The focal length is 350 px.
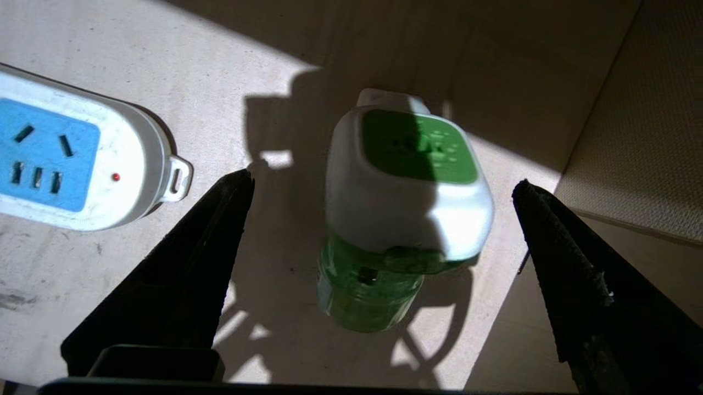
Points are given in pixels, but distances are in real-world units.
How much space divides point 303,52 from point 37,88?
100mm

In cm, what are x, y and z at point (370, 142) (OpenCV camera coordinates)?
(0.5, -1.7, 10.3)

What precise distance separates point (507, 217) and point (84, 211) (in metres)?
0.19

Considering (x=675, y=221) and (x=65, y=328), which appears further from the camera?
(x=65, y=328)

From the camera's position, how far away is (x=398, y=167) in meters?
0.10

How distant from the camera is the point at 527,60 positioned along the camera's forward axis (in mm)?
174

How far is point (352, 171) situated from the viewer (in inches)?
3.79

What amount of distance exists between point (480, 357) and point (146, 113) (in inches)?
8.20

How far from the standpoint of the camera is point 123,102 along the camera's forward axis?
0.15 metres

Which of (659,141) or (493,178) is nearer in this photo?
(659,141)

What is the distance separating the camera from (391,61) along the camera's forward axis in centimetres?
16.6

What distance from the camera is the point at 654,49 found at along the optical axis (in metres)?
0.16

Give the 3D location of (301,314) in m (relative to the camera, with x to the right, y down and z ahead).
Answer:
(-0.026, 0.058, 0.180)

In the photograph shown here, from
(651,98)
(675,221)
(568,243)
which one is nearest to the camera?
(568,243)

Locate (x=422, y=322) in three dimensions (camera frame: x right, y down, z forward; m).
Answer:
(0.036, 0.065, 0.188)

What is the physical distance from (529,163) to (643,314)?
12.4 cm

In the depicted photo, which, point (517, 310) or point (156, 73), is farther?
point (517, 310)

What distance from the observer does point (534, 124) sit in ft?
0.59

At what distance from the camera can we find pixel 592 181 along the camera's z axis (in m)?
0.17

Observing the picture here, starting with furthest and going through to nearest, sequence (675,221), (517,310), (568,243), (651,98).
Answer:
(517,310)
(651,98)
(675,221)
(568,243)

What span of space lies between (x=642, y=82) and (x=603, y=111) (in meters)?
0.02

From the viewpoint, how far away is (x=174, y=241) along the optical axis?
0.09 metres

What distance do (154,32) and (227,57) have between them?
0.03 m
